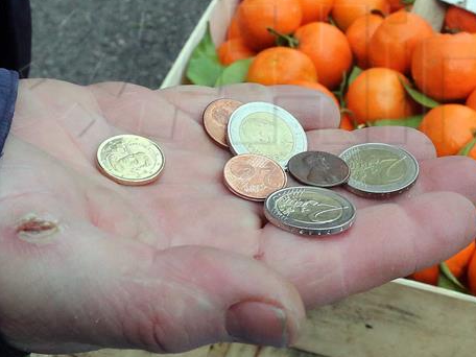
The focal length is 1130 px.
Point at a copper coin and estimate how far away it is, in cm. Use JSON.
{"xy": [254, 176], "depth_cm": 33.5}
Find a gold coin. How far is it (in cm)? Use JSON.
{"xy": [131, 160], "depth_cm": 32.1}
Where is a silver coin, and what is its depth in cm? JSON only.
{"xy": [309, 211], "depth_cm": 31.0}
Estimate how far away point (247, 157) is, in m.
0.340
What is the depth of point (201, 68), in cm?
46.1
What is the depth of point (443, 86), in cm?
43.7
